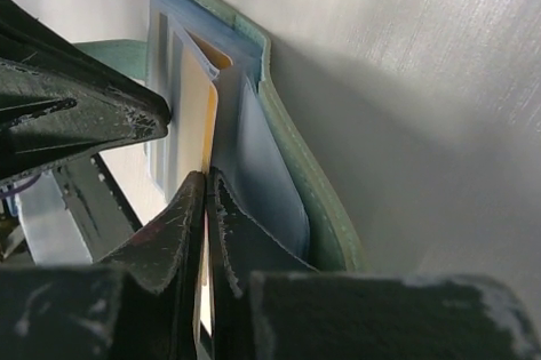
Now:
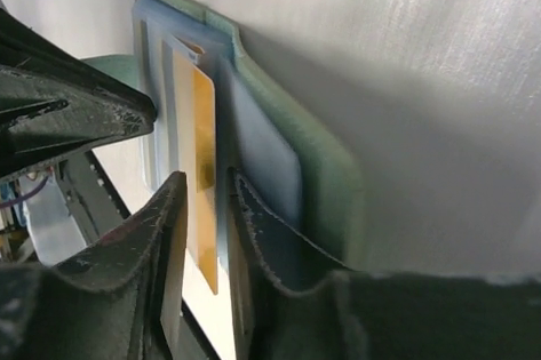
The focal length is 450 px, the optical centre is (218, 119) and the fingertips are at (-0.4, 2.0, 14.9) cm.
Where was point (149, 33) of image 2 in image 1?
[169, 29]
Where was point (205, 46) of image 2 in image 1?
[232, 56]
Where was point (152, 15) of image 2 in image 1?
[174, 10]
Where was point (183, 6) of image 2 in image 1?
[210, 4]
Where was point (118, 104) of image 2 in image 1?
[131, 105]
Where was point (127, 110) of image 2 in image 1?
[140, 112]
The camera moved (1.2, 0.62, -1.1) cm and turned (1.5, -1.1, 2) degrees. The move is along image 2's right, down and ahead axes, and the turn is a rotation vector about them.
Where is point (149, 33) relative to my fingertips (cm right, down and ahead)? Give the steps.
Match in image 1: (169, 29)
Lens distortion: small
Corrected for the turn = (169, 29) rotated by (-1.5, 1.1, -2) degrees = (175, 43)
Parallax in x = 175 - 149 = 26 px
Pixels from centre = 175 - 218 = -43 px
Depth = (focal length * move right - pixels from centre * move ahead) / parallax = (450 * 1.2 - (-43) * (-1.1)) / 26 = (540 - 47.3) / 26 = 492.7 / 26 = 18.9 cm
Right of the camera = (x - centre x) * depth / focal length = (149 - 218) * 18.9 / 450 = -2.9 cm
Down from the camera = (y - centre y) * depth / focal length = (33 - 119) * 18.9 / 450 = -3.6 cm
Offset = (right, down, depth) - fingertips = (-2.9, -3.6, 18.9) - (-0.4, 2.0, 14.9) = (-2.5, -5.6, 4.0) cm
Is that point where the fingertips would close? no
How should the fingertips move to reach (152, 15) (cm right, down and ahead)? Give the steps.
Match in image 1: (174, 10)
Lens distortion: small
Corrected for the turn = (174, 10) rotated by (-1.5, 1.1, -2) degrees = (179, 24)
Parallax in x = 179 - 152 = 27 px
Pixels from centre = 179 - 218 = -39 px
Depth = (focal length * move right - pixels from centre * move ahead) / parallax = (450 * 1.2 - (-39) * (-1.1)) / 27 = (540 - 42.9) / 27 = 497.1 / 27 = 18.4 cm
Right of the camera = (x - centre x) * depth / focal length = (152 - 218) * 18.4 / 450 = -2.7 cm
Down from the camera = (y - centre y) * depth / focal length = (15 - 119) * 18.4 / 450 = -4.3 cm
Offset = (right, down, depth) - fingertips = (-2.7, -4.3, 18.4) - (-0.4, 2.0, 14.9) = (-2.3, -6.3, 3.5) cm
Is that point where the fingertips would close? no
